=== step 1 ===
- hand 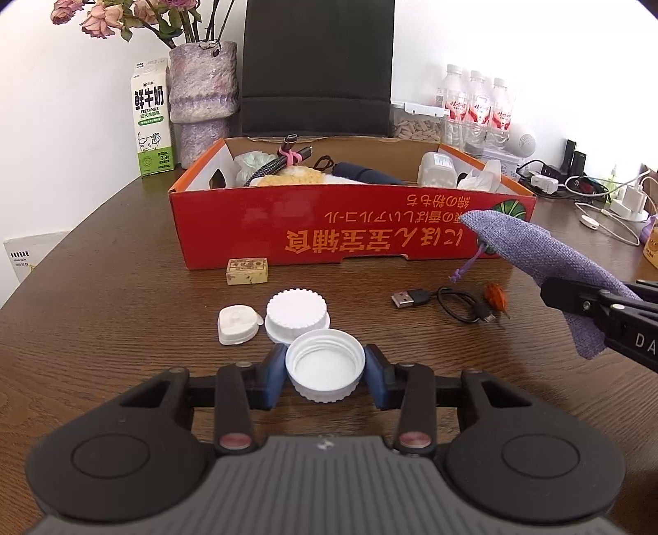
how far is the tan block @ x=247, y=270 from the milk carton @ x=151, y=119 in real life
453mm

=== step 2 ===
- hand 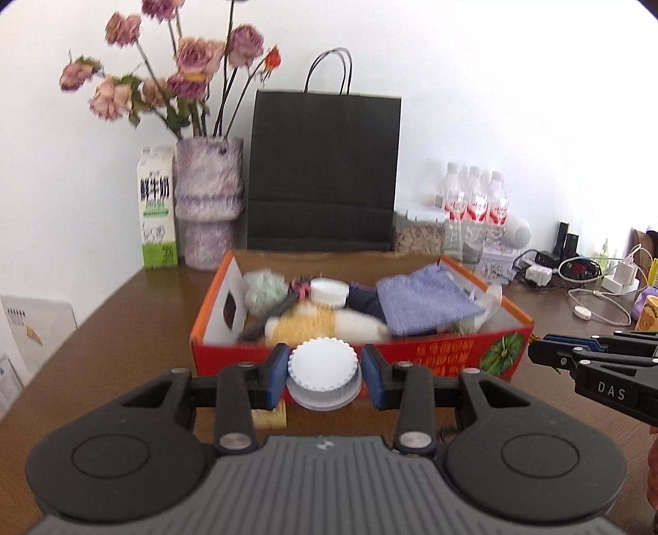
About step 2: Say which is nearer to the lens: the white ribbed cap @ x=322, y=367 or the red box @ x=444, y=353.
the white ribbed cap

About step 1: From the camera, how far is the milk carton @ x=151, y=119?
452mm

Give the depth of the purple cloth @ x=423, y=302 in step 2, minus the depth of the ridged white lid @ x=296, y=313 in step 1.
134mm

